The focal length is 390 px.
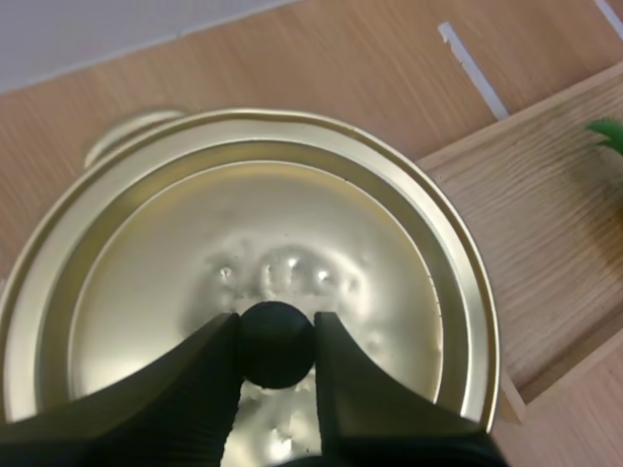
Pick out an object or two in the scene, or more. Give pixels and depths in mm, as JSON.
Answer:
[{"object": "golden lid", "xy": [143, 281], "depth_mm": 142}]

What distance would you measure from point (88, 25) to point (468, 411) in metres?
0.30

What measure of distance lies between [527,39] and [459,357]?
0.28 meters

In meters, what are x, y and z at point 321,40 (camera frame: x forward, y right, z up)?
(0.273, 0.007, 0.136)

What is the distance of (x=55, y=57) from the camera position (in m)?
0.23

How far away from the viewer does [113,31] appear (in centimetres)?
24.5

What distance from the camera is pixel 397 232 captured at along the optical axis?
15.8cm

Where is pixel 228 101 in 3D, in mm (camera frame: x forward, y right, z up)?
(250, -53, 84)

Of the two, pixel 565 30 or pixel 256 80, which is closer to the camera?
pixel 256 80

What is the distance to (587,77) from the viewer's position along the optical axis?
0.31m

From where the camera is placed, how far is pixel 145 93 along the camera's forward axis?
24.1cm

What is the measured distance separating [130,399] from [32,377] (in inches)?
3.12

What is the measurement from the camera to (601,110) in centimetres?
29.6

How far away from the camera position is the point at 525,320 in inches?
9.57

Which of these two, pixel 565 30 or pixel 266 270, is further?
pixel 565 30

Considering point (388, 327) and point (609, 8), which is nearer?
point (388, 327)

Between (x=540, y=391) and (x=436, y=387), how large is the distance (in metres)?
0.11

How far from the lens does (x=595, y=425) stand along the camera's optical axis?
9.59 inches
